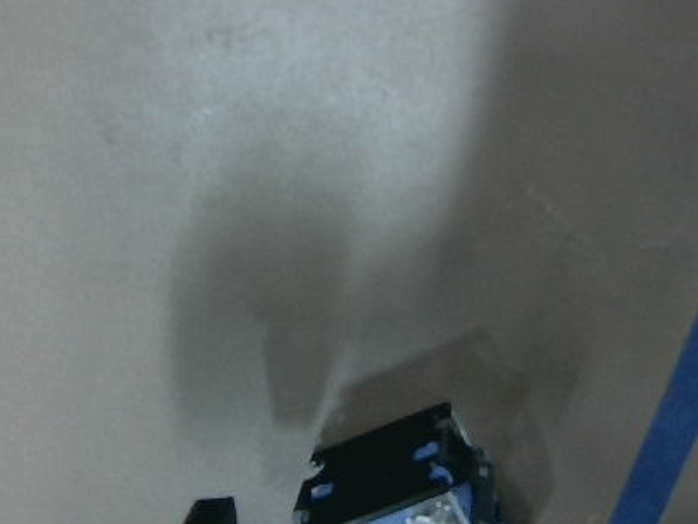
In camera coordinates, the spot at pixel [60, 2] has a depth of 14 centimeters.
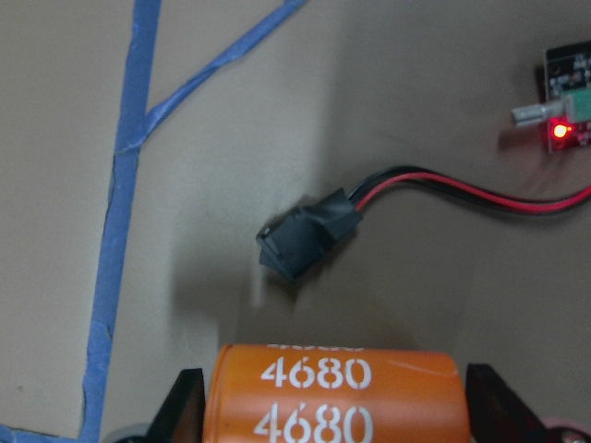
In camera coordinates, the spot at pixel [287, 120] has a depth of 16 centimeters.
